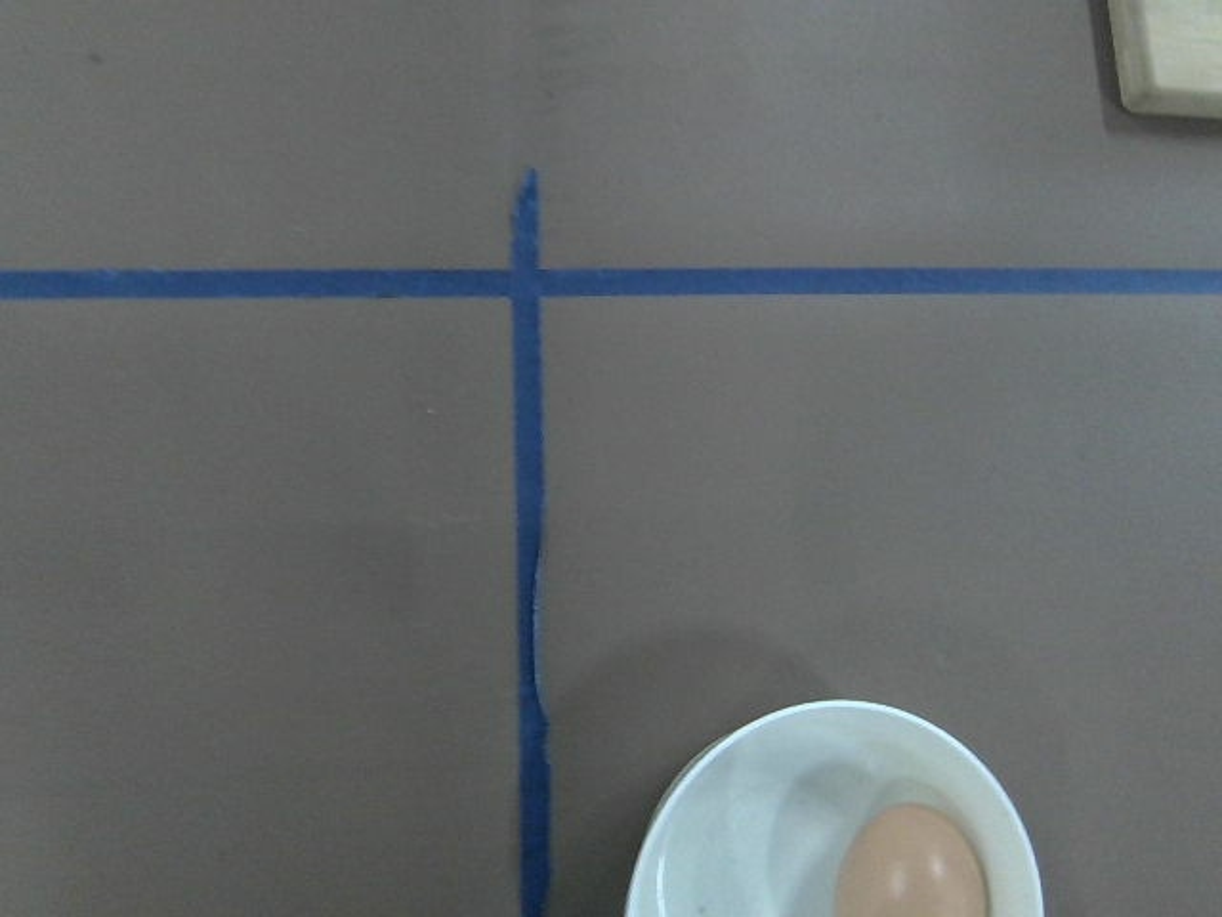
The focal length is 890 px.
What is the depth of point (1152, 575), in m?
0.32
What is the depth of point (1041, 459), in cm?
32.4
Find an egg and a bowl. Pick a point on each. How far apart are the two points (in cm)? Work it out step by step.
Egg: at (909, 864), depth ≈ 27.6 cm
Bowl: at (753, 830), depth ≈ 28.4 cm
Difference across the image ≈ 4.8 cm
Depth difference = 28.4 - 27.6 = 0.8 cm
Total distance = √(difference across the image² + depth difference²) = √(4.8² + 0.8²) = 4.9 cm
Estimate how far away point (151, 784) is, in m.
0.27
